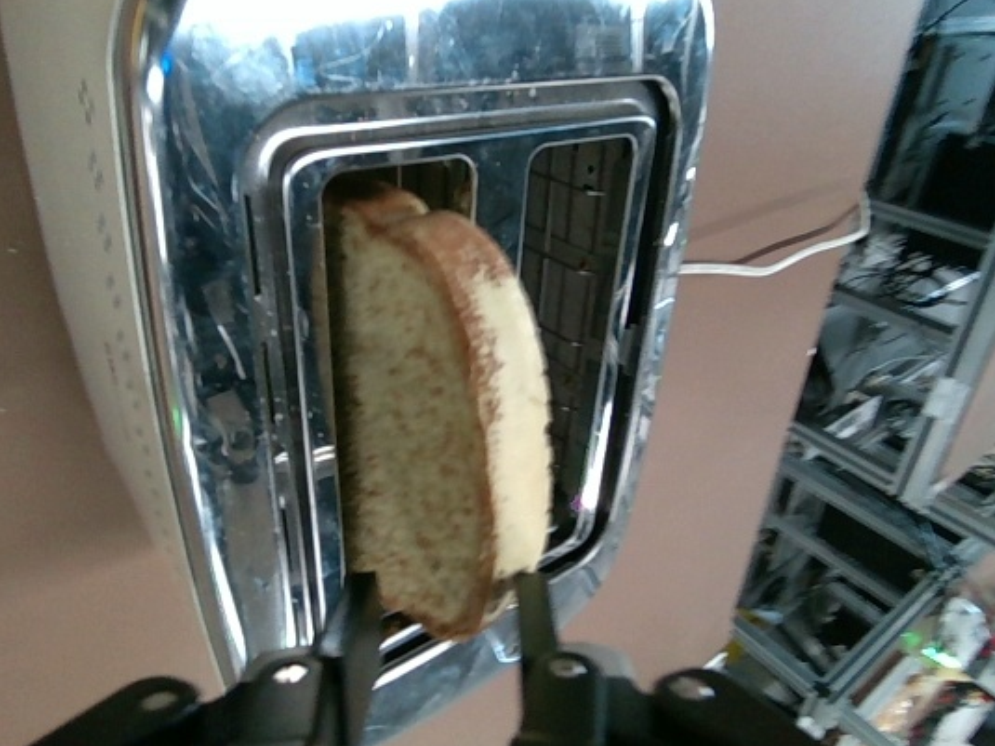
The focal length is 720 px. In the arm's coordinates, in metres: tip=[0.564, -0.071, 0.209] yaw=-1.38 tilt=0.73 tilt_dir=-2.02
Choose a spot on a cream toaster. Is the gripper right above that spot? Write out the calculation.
Cream toaster: pixel (417, 12)
Where the gripper would land: (437, 597)
Error right in the image: about 0.016 m (as if seen from straight overhead; perspective puts the point's pixel left of the landing spot)
Error up in the image: about 0.121 m
Image right, in the arm's axes = (cos(yaw), sin(yaw)) = (cos(-1.38), sin(-1.38)) = (0.190, -0.982)
Image up, in the arm's axes = (-sin(yaw), cos(yaw)) = (0.982, 0.190)
Move = error right * image right + error up * image up = 0.016 * (0.190, -0.982) + 0.121 * (0.982, 0.190) = (0.122, 0.007) m
New position = tip + move = (0.564, -0.071) + (0.122, 0.007) = (0.686, -0.064) m
Length of the move = sqrt(0.122^2 + 0.007^2) = 0.122 m
Lined up (within 0.02 m)? 0.122 >= 0.02, so no
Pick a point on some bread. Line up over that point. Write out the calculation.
Bread: pixel (437, 441)
Where the gripper would land: (437, 597)
Error right in the image: about 0.007 m
Error up in the image: about 0.037 m
Image right, in the arm's axes = (cos(yaw), sin(yaw)) = (cos(-1.38), sin(-1.38)) = (0.190, -0.982)
Image up, in the arm's axes = (-sin(yaw), cos(yaw)) = (0.982, 0.190)
Move = error right * image right + error up * image up = 0.007 * (0.190, -0.982) + 0.037 * (0.982, 0.190) = (0.038, 0.000) m
New position = tip + move = (0.564, -0.071) + (0.038, 0.000) = (0.602, -0.071) m
Length of the move = sqrt(0.038^2 + 0.000^2) = 0.038 m
Lined up before moving (within 0.02 m)? 0.038 >= 0.02, so no
